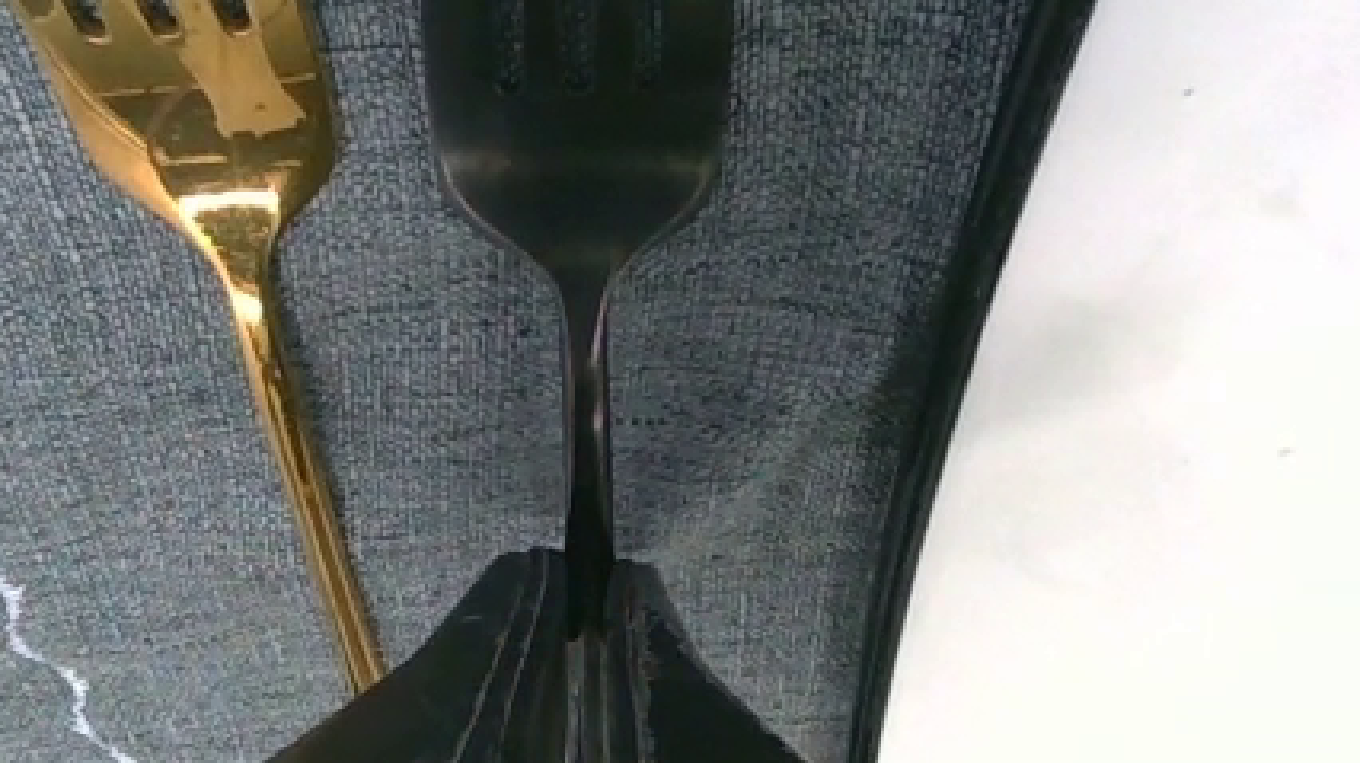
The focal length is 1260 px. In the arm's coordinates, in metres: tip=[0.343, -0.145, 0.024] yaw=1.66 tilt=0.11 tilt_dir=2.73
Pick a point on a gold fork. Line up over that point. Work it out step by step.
Gold fork: pixel (215, 62)
Going straight down, the gripper lands at: (586, 509)
Gap right in the picture: about -0.030 m
Gap up in the picture: about 0.064 m
Picture right, in the arm's axes = (cos(yaw), sin(yaw)) = (cos(1.66), sin(1.66)) = (-0.089, 0.996)
Picture up, in the arm's axes = (-sin(yaw), cos(yaw)) = (-0.996, -0.089)
Move = gap right * picture right + gap up * picture up = -0.030 * (-0.089, 0.996) + 0.064 * (-0.996, -0.089) = (-0.061, -0.036) m
Target = tip + move = (0.343, -0.145) + (-0.061, -0.036) = (0.282, -0.181) m
Distance to move = sqrt((-0.061)^2 + (-0.036)^2) = 0.071 m
Lined up to begin with (within 0.02 m)? 0.071 >= 0.02, so no
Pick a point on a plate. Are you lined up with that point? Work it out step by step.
Plate: pixel (1284, 301)
Going straight down, the gripper lands at: (586, 509)
Gap right in the picture: about 0.071 m
Gap up in the picture: about 0.039 m
Picture right, in the arm's axes = (cos(yaw), sin(yaw)) = (cos(1.66), sin(1.66)) = (-0.089, 0.996)
Picture up, in the arm's axes = (-sin(yaw), cos(yaw)) = (-0.996, -0.089)
Move = gap right * picture right + gap up * picture up = 0.071 * (-0.089, 0.996) + 0.039 * (-0.996, -0.089) = (-0.045, 0.067) m
Target = tip + move = (0.343, -0.145) + (-0.045, 0.067) = (0.298, -0.078) m
Distance to move = sqrt((-0.045)^2 + 0.067^2) = 0.081 m
Lined up (within 0.02 m)? 0.081 >= 0.02, so no
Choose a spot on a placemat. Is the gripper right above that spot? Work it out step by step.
Placemat: pixel (822, 429)
Going straight down, the gripper lands at: (586, 509)
Gap right in the picture: about 0.028 m
Gap up in the picture: about 0.016 m
Picture right, in the arm's axes = (cos(yaw), sin(yaw)) = (cos(1.66), sin(1.66)) = (-0.089, 0.996)
Picture up, in the arm's axes = (-sin(yaw), cos(yaw)) = (-0.996, -0.089)
Move = gap right * picture right + gap up * picture up = 0.028 * (-0.089, 0.996) + 0.016 * (-0.996, -0.089) = (-0.018, 0.026) m
Target = tip + move = (0.343, -0.145) + (-0.018, 0.026) = (0.325, -0.119) m
Distance to move = sqrt((-0.018)^2 + 0.026^2) = 0.032 m
Lined up (within 0.02 m)? 0.032 >= 0.02, so no
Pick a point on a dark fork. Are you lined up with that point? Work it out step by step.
Dark fork: pixel (582, 161)
Going straight down, the gripper lands at: (586, 509)
Gap right in the picture: about 0.001 m
Gap up in the picture: about 0.055 m
Picture right, in the arm's axes = (cos(yaw), sin(yaw)) = (cos(1.66), sin(1.66)) = (-0.089, 0.996)
Picture up, in the arm's axes = (-sin(yaw), cos(yaw)) = (-0.996, -0.089)
Move = gap right * picture right + gap up * picture up = 0.001 * (-0.089, 0.996) + 0.055 * (-0.996, -0.089) = (-0.055, -0.004) m
Target = tip + move = (0.343, -0.145) + (-0.055, -0.004) = (0.288, -0.149) m
Distance to move = sqrt((-0.055)^2 + (-0.004)^2) = 0.055 m
Lined up (within 0.02 m)? 0.055 >= 0.02, so no
